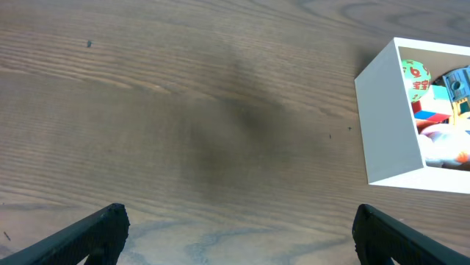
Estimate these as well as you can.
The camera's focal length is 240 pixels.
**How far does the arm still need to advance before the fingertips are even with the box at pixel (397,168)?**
Around 174 mm to go.

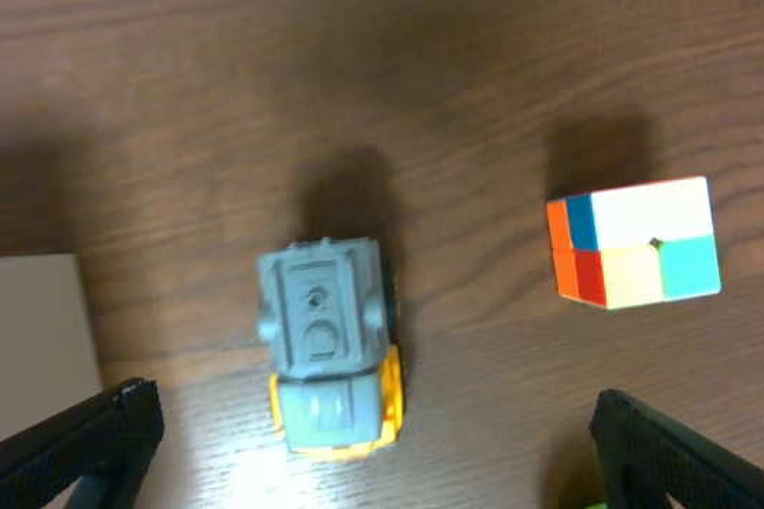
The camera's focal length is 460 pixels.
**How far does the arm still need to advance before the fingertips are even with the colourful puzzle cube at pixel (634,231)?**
Around 104 mm to go.

